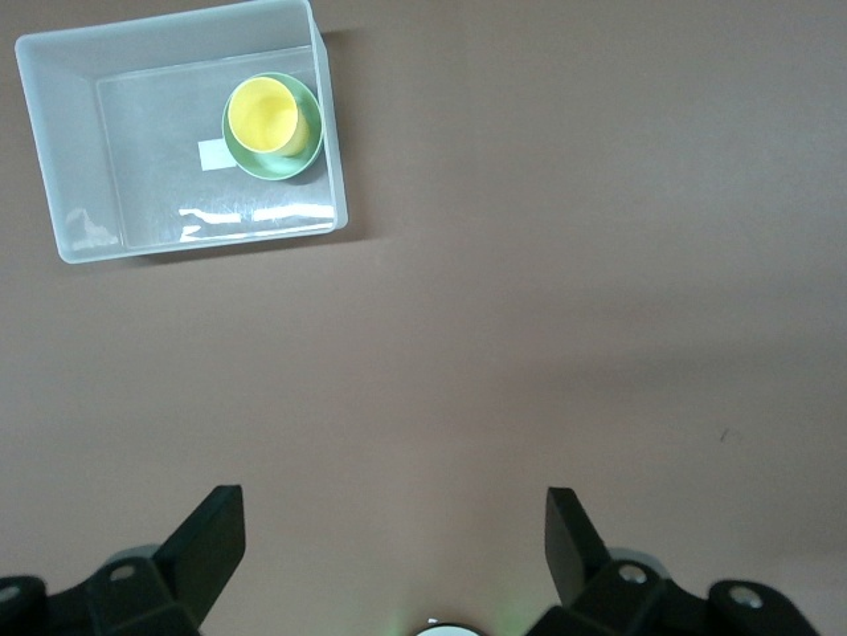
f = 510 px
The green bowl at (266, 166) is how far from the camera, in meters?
0.600 m.
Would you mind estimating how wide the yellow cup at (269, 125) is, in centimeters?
7.6 cm.
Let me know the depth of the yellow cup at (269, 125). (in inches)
22.4 in.
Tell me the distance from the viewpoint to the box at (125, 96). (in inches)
25.2 in.
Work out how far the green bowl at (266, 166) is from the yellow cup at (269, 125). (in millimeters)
49 mm.
